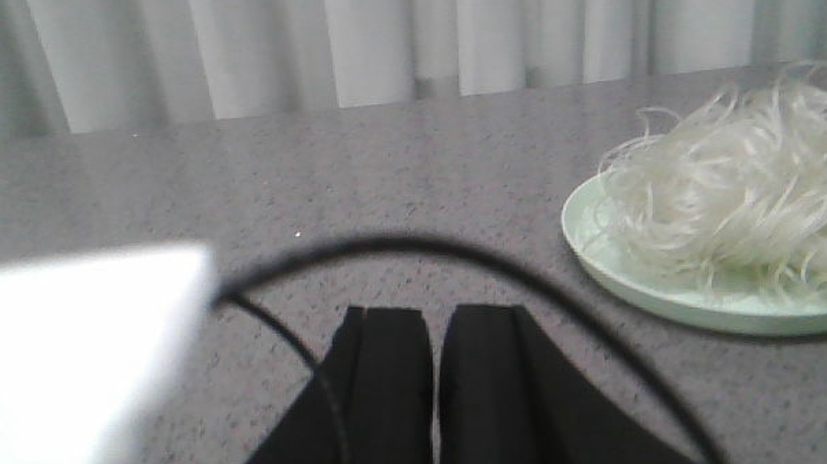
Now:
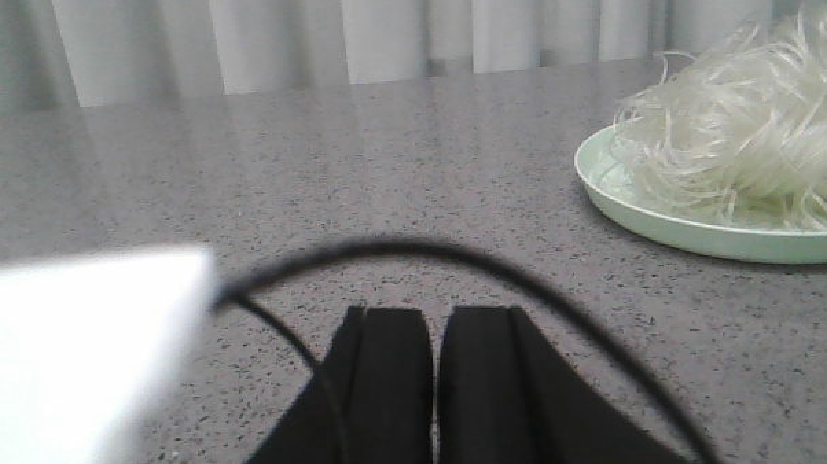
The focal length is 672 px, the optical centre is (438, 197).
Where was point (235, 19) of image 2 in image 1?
[224, 45]
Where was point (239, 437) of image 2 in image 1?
out of view
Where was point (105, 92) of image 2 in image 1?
[94, 116]
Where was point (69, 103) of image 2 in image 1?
[58, 126]
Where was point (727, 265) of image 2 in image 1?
[705, 336]
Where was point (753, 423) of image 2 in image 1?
out of view
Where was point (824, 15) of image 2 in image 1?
[798, 94]
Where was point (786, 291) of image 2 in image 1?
[759, 367]
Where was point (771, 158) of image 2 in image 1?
[747, 236]
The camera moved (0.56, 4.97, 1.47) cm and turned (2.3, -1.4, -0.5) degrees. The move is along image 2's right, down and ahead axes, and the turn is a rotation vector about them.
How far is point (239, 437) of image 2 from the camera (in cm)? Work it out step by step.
Same point in image 1: out of view, so can't triangulate
Estimated depth ≈ 22.9 cm
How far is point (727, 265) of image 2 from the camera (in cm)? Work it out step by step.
Same point in image 1: (705, 336)
Lens distortion: small
Corrected for the turn = (705, 336) rotated by (-2.3, 1.4, 0.5) degrees = (725, 368)
Shift in y = 368 - 265 = 103 px
Pixels from centre = 368 - 197 = 171 px
Depth = (focal length · move down - pixels from centre · move ahead) / shift = (672 · 4.97 - 171 · 1.47) / 103 = (3339.84 - 251.37) / 103 = 3088.47 / 103 = 30.0 cm
